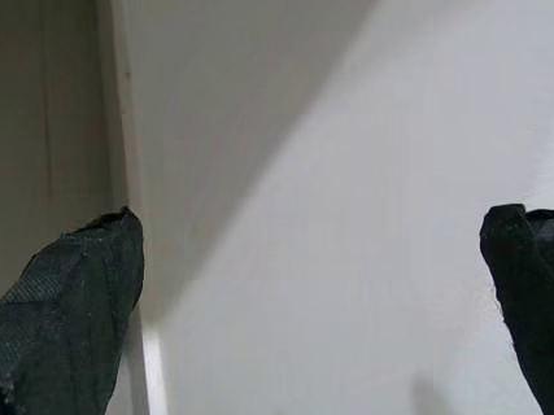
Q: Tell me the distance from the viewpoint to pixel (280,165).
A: approx. 14 in
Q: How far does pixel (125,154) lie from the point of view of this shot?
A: approx. 25 in
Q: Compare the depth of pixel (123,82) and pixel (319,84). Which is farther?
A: pixel (123,82)
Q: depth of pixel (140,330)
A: approx. 25 in
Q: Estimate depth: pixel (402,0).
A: approx. 10 in
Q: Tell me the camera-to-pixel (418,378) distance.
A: approx. 10 in
